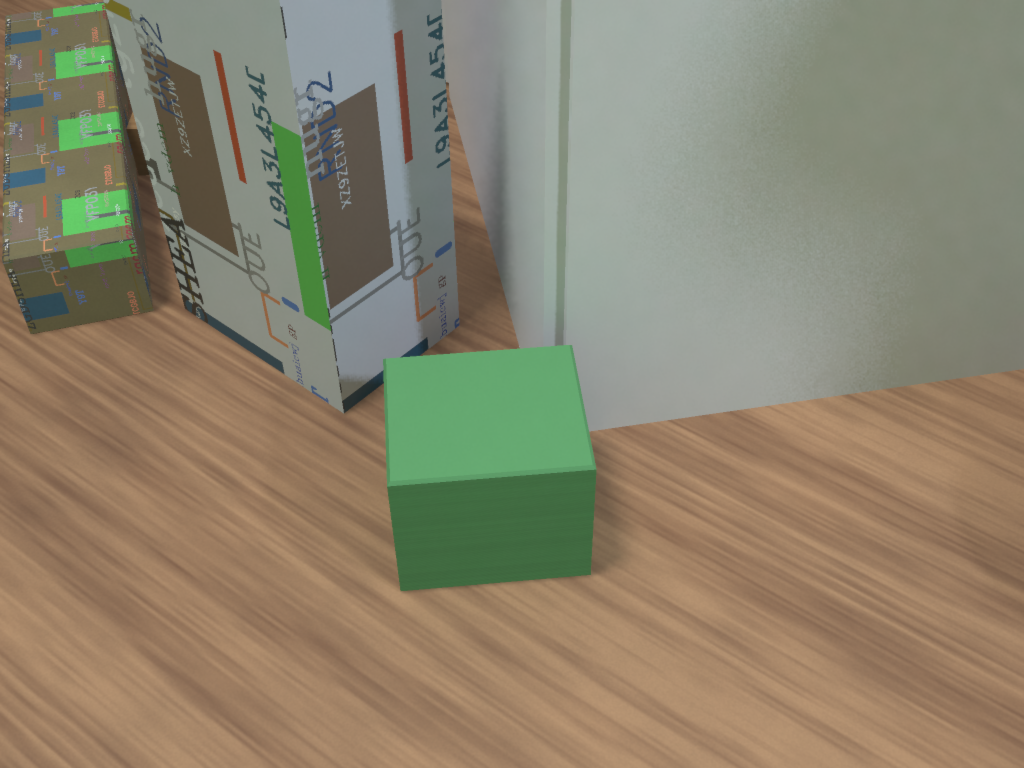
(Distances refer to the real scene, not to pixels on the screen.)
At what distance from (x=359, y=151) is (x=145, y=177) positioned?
0.656 ft

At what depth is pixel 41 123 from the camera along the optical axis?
1.631 feet

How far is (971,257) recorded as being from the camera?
396 millimetres

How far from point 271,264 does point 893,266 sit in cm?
20.3

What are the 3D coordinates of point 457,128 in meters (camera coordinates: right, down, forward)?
(-0.025, -0.117, 0.557)

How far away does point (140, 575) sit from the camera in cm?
37.9

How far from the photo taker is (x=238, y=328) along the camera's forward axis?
44.6cm

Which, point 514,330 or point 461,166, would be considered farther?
point 461,166

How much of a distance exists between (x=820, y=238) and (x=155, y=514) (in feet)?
0.756

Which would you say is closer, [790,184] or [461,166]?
[790,184]

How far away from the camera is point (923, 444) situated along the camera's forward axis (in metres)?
0.414

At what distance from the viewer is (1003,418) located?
42.2 centimetres

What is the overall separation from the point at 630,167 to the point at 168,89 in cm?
15.0

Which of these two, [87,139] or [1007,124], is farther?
[87,139]

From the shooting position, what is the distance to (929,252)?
0.391 meters

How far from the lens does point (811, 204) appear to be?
0.368 meters

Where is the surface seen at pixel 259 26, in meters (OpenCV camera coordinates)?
(-0.069, -0.097, 0.331)

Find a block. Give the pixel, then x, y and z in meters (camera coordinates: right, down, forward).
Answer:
(488,467), at (-0.007, 0.023, 0.341)
